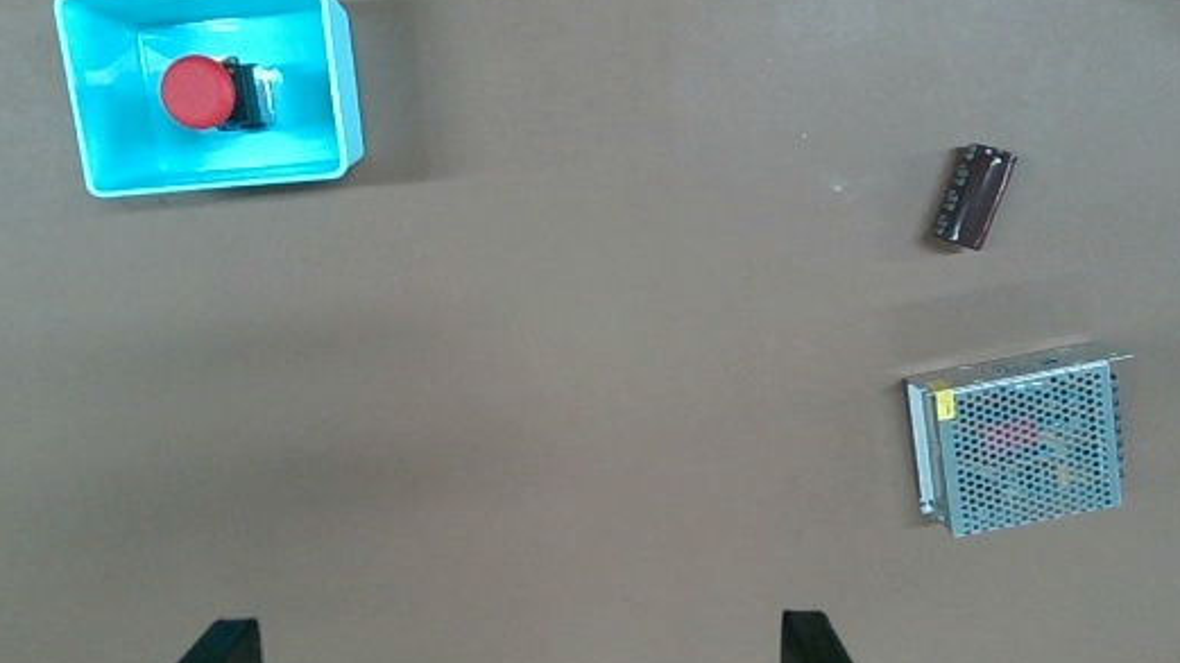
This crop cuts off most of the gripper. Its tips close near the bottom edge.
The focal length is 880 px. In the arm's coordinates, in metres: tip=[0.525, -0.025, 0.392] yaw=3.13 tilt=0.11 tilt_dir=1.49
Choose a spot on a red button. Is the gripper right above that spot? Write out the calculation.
Red button: pixel (200, 96)
Where the gripper would land: (570, 278)
Gap right in the picture ≈ -0.191 m
Gap up in the picture ≈ 0.115 m
Picture right, in the arm's axes = (cos(yaw), sin(yaw)) = (cos(3.13), sin(3.13)) = (-1.000, 0.012)
Picture up, in the arm's axes = (-sin(yaw), cos(yaw)) = (-0.012, -1.000)
Move = gap right · picture right + gap up · picture up = -0.191 · (-1.000, 0.012) + 0.115 · (-0.012, -1.000) = (0.190, -0.117) m
Goal = tip + move = (0.525, -0.025) + (0.190, -0.117) = (0.715, -0.142) m
Length of the move = √(0.190² + (-0.117)²) = 0.223 m
Lined up (within 0.02 m)? 0.223 ≥ 0.02, so no
